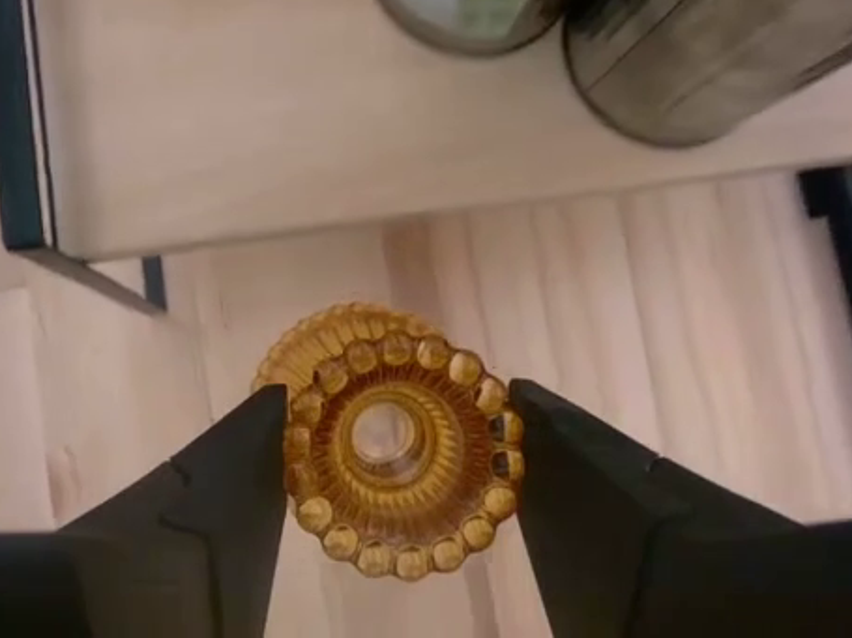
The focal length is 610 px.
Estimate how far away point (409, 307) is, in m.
0.355
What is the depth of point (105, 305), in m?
0.344
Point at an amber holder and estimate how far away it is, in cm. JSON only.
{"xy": [403, 504], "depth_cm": 10.1}
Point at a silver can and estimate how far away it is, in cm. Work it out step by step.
Pixel: (478, 10)
Edge pixels: (386, 9), (562, 9)
Apparent size = 562 - 386 = 176 px
Real size ~ 5.9 cm
Distance from the camera = focal length * real size / apparent size = 610 * 5.9 / 176 = 20.4 cm
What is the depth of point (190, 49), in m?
0.211
